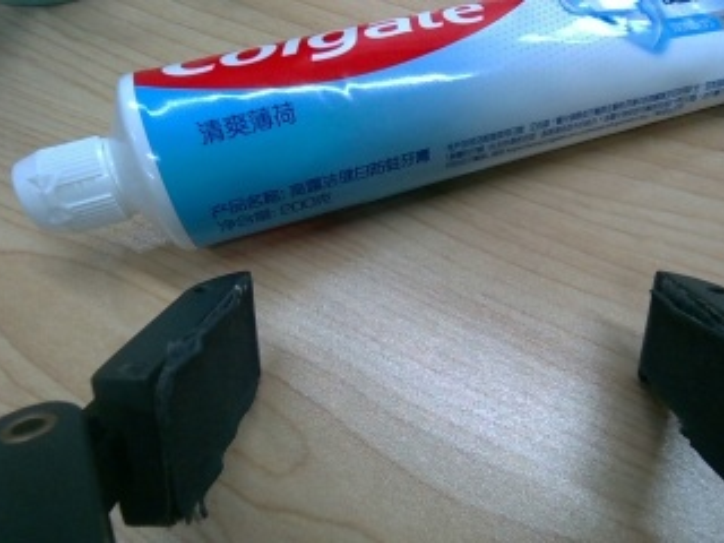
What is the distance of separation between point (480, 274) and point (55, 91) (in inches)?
5.34

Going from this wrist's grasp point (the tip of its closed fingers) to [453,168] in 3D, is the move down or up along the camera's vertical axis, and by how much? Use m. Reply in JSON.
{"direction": "up", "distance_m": 0.030}

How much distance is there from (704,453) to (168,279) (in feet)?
0.365

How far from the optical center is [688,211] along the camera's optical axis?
0.115 meters

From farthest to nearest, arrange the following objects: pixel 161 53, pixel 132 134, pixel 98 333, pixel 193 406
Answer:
pixel 161 53
pixel 98 333
pixel 132 134
pixel 193 406

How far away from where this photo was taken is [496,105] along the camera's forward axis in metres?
0.104

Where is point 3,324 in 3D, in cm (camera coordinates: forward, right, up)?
(11.7, -7.9, -1.2)

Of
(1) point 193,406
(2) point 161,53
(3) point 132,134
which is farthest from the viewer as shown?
(2) point 161,53

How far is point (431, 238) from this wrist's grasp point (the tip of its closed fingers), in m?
0.016

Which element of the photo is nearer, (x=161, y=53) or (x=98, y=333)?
(x=98, y=333)

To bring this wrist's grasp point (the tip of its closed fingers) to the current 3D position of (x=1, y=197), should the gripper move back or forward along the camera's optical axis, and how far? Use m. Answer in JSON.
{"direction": "forward", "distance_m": 0.023}

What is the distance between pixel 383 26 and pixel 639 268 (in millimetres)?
80

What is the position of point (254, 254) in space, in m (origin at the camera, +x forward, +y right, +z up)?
(0.120, -0.025, 0.004)

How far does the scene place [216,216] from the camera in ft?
0.327

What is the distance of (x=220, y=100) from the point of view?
0.095 metres

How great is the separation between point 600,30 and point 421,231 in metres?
0.063

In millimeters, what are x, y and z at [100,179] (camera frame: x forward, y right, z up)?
(100, -50, 18)

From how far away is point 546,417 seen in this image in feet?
0.316

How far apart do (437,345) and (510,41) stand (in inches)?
2.70

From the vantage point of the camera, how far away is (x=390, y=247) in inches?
4.63

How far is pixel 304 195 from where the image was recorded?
0.337 feet

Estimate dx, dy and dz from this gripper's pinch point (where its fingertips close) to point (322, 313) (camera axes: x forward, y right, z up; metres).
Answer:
(0.000, -0.028, -0.003)

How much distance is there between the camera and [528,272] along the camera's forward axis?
11.1 cm

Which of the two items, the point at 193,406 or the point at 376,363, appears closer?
the point at 193,406

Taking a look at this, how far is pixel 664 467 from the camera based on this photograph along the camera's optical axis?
9.0cm

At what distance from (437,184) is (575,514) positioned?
8.0 centimetres

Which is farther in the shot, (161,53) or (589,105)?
(161,53)
